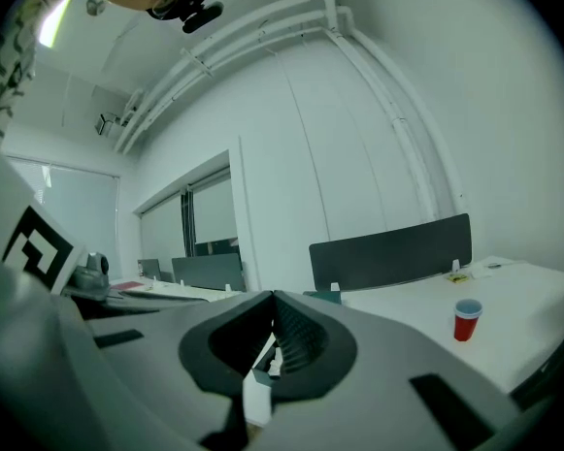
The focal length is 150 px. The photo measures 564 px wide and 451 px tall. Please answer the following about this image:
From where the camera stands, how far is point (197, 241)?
1372 millimetres

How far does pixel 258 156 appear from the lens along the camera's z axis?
0.923m

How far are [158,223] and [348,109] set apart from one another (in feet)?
7.737

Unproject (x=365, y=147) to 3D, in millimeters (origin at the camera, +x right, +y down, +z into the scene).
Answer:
(466, -427, 697)

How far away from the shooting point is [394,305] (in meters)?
0.425

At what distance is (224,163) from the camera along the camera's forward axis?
45.69 inches

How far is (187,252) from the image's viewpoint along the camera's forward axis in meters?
1.381

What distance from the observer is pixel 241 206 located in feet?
3.099

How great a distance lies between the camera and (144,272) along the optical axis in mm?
1447

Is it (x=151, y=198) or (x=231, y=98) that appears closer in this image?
(x=231, y=98)

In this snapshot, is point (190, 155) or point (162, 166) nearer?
point (190, 155)

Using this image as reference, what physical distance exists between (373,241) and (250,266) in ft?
2.314

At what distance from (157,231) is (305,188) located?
2.011 m

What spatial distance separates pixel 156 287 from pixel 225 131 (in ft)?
4.999

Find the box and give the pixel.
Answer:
[323, 296]

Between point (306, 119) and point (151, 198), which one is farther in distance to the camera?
point (151, 198)

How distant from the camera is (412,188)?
2.026 ft

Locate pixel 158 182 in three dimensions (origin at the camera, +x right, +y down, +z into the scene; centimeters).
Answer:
(-150.0, -51.6, 142.4)
